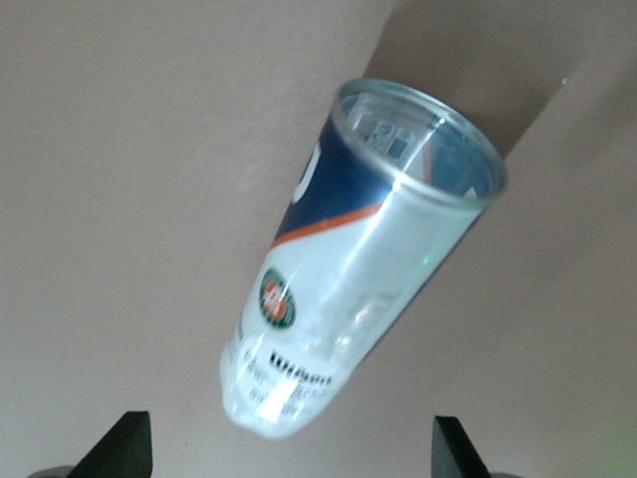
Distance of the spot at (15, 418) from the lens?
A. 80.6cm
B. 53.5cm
B
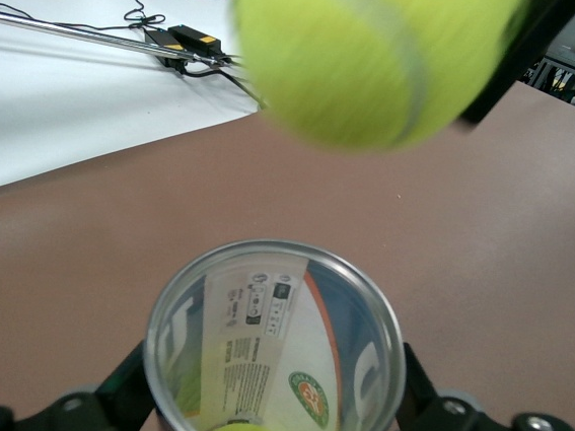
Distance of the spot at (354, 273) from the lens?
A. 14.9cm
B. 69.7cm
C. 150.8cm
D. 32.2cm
A
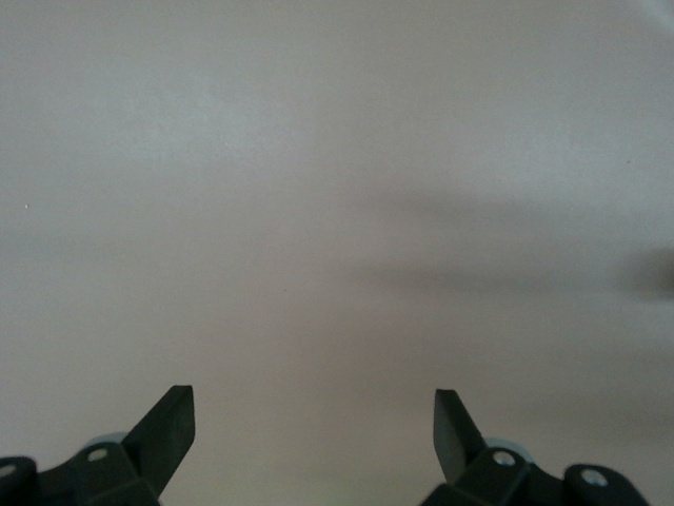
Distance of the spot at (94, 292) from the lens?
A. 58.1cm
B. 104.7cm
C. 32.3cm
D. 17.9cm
A
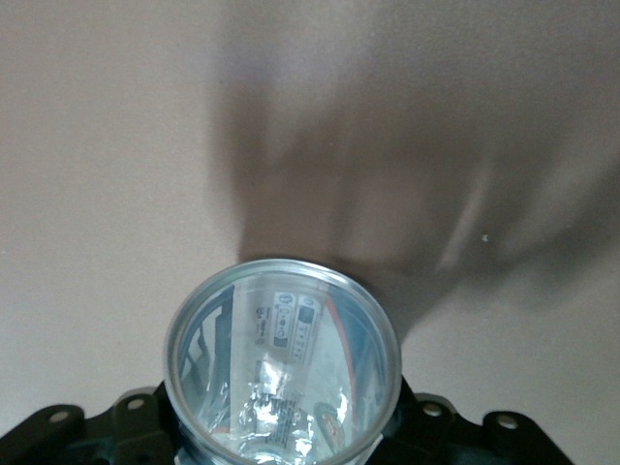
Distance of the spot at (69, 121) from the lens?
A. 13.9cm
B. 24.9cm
A
